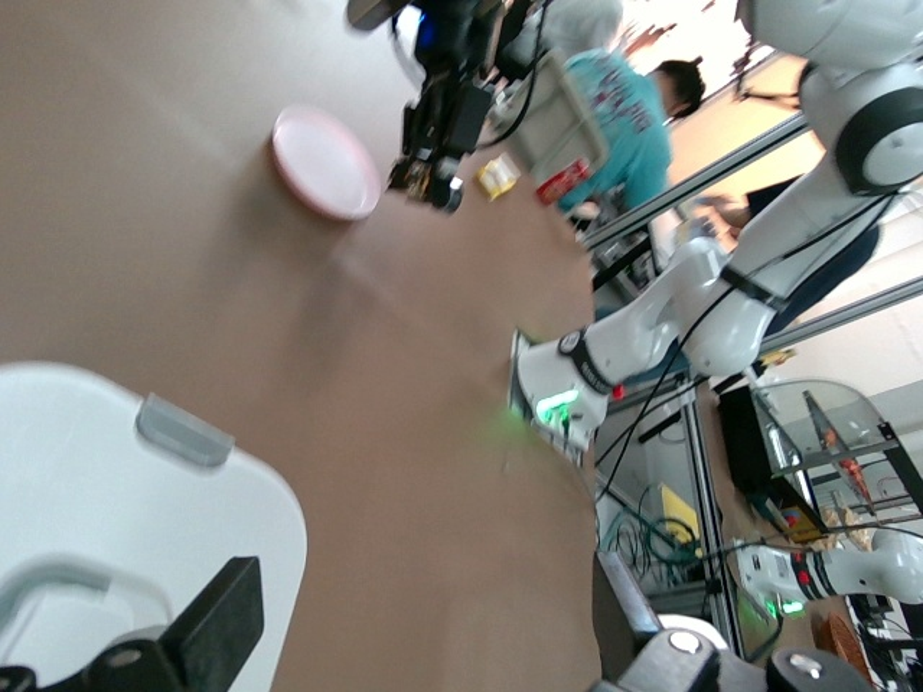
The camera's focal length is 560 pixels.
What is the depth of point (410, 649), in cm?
62.5
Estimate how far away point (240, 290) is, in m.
0.65
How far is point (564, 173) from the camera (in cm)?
153.3
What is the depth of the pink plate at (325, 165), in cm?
81.5
